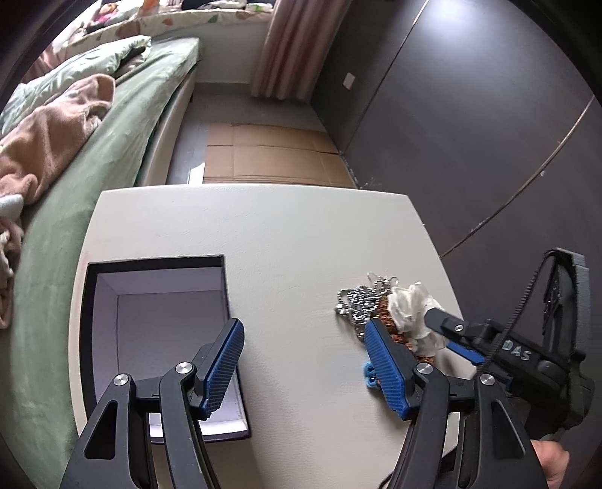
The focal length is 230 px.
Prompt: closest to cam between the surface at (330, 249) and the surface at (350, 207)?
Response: surface at (330, 249)

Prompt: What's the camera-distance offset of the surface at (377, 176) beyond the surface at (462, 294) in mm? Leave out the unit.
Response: 332

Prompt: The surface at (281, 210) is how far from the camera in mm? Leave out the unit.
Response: 251

